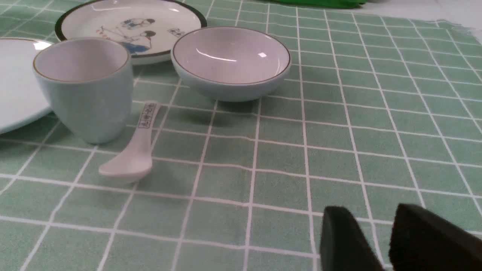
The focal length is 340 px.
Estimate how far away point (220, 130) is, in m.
0.34
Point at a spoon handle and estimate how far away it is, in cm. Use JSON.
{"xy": [139, 143], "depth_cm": 30.6}
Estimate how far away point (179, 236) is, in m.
0.25
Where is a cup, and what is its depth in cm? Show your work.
Location: (83, 67)
Opposite edges: (79, 38), (91, 143)
Size in pixels = √((91 - 79)² + (143 - 38)²) = 106 px
True size ≈ 9.2 cm
Distance = focal length × true size / size in pixels = 340 × 9.2 / 106 = 29.5 cm
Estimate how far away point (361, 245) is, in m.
0.09
